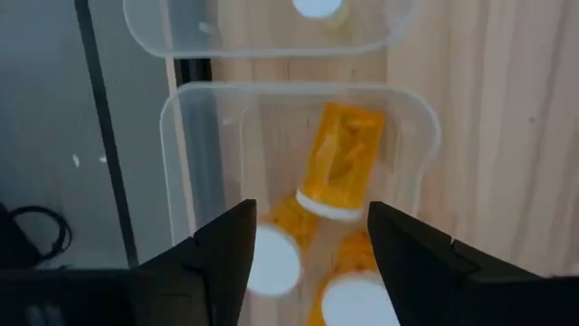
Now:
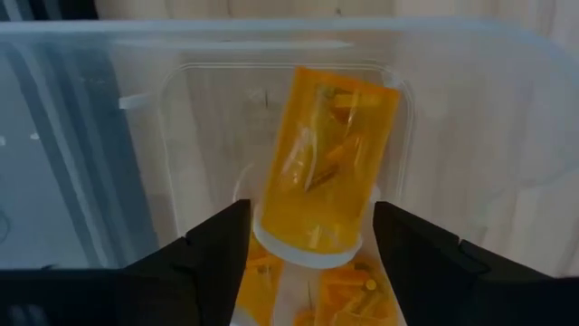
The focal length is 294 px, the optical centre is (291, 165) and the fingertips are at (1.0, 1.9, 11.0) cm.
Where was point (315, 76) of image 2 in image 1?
[337, 108]
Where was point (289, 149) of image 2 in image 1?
[320, 147]
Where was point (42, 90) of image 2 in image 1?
[178, 118]
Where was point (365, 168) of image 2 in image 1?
[366, 161]
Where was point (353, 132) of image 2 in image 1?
[359, 141]
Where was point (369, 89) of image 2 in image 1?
[370, 116]
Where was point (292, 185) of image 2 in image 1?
[322, 169]
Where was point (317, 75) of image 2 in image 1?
[338, 107]
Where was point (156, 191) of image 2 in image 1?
[231, 174]
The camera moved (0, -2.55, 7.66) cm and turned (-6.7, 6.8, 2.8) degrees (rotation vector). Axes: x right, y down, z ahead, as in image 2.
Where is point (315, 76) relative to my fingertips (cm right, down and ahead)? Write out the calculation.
Same point in image 1: (337, 108)
Lens distortion: small, but the parallax is too slight for a reliable depth
Estimated depth ≈ 9.8 cm
Right of the camera = (x - centre x) · depth / focal length = (315 - 291) · 9.8 / 294 = 0.8 cm
Down from the camera = (y - centre y) · depth / focal length = (76 - 165) · 9.8 / 294 = -3.0 cm
Offset = (right, down, depth) - fingertips = (0.8, -3.0, 9.8) - (1.0, 1.9, 11.0) = (-0.2, -4.9, -1.2) cm
Would closing now pinch that exact spot? no
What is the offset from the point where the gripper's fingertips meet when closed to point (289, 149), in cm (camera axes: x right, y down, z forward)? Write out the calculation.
Same point in image 1: (320, 147)
Lens distortion: small
Corrected for the turn = (320, 147) rotated by (6.7, -6.8, -2.8) degrees = (283, 112)
Disparity in y = 112 - 149 = -37 px
Pixels from centre = 112 - 165 = -53 px
Depth = (focal length · move down - pixels from centre · move ahead) / disparity = (294 · (-2.55) - (-53) · 7.66) / (-37) = (-749.7 - (-405.98)) / (-37) = -343.72 / (-37) = 9.3 cm
Right of the camera = (x - centre x) · depth / focal length = (289 - 291) · 9.3 / 294 = -0.1 cm
Down from the camera = (y - centre y) · depth / focal length = (149 - 165) · 9.3 / 294 = -0.5 cm
Offset = (right, down, depth) - fingertips = (-0.1, -0.5, 9.3) - (1.0, 1.9, 11.0) = (-1.1, -2.4, -1.7) cm
Would closing now pinch that exact spot? no
